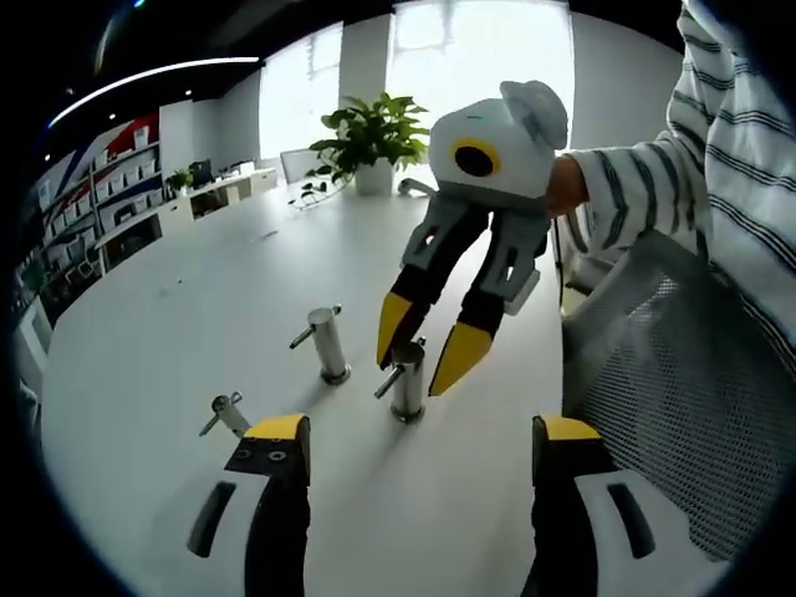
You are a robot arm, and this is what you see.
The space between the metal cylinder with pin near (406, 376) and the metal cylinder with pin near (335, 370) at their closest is 43 mm.
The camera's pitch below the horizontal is 34°.
